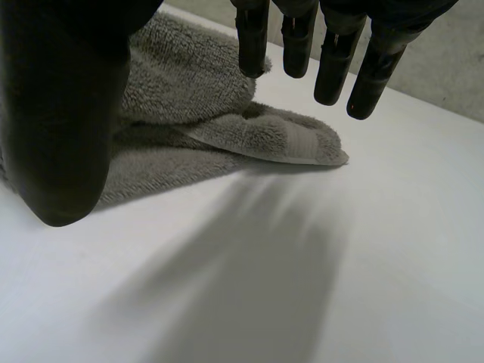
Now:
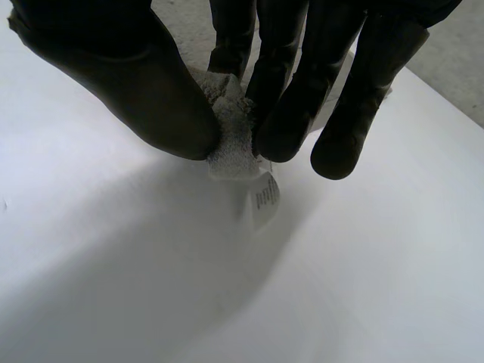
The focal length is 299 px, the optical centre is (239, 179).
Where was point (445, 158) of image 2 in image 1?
[440, 148]
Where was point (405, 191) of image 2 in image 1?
[423, 184]
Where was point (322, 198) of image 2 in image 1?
[366, 207]
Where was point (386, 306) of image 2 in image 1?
[450, 275]
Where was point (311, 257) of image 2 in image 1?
[380, 253]
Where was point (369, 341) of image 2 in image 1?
[450, 304]
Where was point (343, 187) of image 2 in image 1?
[377, 194]
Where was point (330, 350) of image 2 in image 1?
[426, 317]
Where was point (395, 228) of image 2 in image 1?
[429, 215]
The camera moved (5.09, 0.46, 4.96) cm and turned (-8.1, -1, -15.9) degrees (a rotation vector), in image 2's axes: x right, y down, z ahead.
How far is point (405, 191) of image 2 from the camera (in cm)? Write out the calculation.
Match in image 1: (423, 184)
Lens distortion: small
With the camera's turn undone = (423, 184) rotated by (8.1, 1, 15.9) degrees = (427, 193)
Shift in x = 427 - 405 = 22 px
Pixels from centre = 427 - 239 = 188 px
Depth = (focal length * move right - pixels from centre * move ahead) / shift = (299 * 5.09 - 188 * 4.96) / 22 = (1521.91 - 932.48) / 22 = 589.43 / 22 = 26.8 cm
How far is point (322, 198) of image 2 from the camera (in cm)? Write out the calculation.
Match in image 1: (366, 207)
Lens distortion: small
With the camera's turn undone = (366, 207) rotated by (8.1, 1, 15.9) degrees = (364, 200)
Shift in x = 364 - 322 = 42 px
Pixels from centre = 364 - 239 = 125 px
Depth = (focal length * move right - pixels from centre * move ahead) / shift = (299 * 5.09 - 125 * 4.96) / 42 = (1521.91 - 620) / 42 = 901.91 / 42 = 21.5 cm
